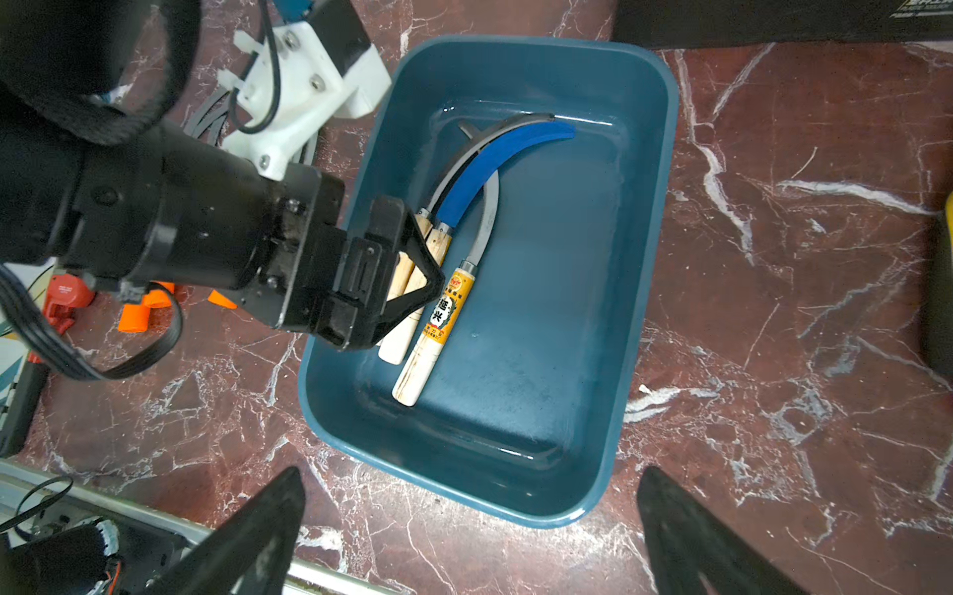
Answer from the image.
Before grasping the teal tray at pixel (x=546, y=319), does the gripper need to go left? True or false?
false
I need the approach-axis distance from the fingertips to the teal tray at pixel (x=546, y=319).
Something like 20.8 cm.
